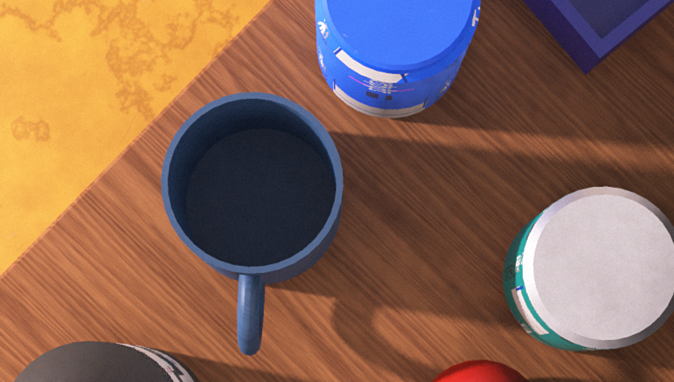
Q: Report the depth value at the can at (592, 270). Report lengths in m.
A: 0.856 m
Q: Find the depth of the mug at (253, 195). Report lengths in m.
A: 0.965 m
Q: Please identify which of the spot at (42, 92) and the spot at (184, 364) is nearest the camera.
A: the spot at (184, 364)
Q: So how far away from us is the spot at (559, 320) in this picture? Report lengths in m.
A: 0.854 m
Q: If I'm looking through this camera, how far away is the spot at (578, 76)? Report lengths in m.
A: 0.976 m
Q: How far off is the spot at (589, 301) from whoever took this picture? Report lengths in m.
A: 0.855 m
